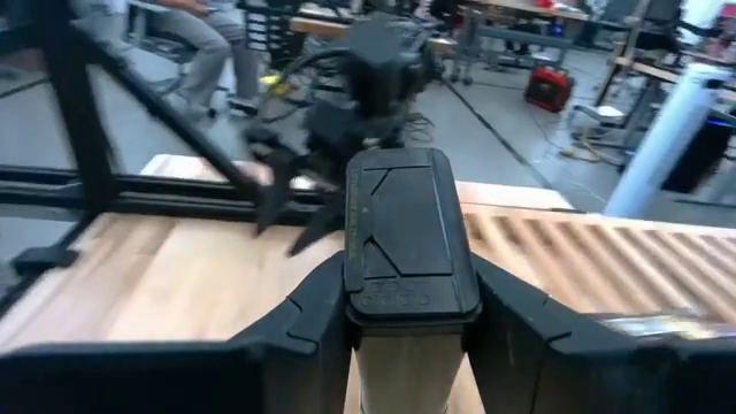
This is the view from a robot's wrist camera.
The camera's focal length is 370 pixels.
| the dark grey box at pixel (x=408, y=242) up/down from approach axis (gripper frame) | 0.016 meters up |
